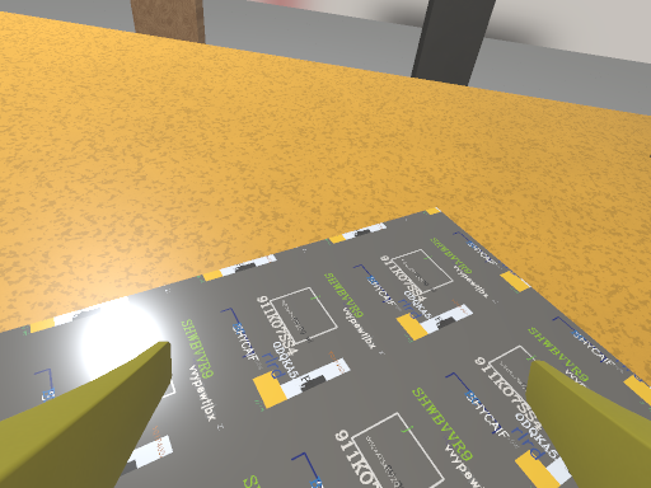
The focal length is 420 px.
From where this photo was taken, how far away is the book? 5.3 inches
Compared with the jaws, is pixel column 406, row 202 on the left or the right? right
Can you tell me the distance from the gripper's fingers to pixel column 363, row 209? 5.2 inches
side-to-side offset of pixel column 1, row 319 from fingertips left by 4.9 inches
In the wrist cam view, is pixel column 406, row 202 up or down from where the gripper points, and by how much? up by 0.9 inches
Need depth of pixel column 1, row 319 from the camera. 6.0 inches
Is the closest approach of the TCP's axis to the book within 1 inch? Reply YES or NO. YES
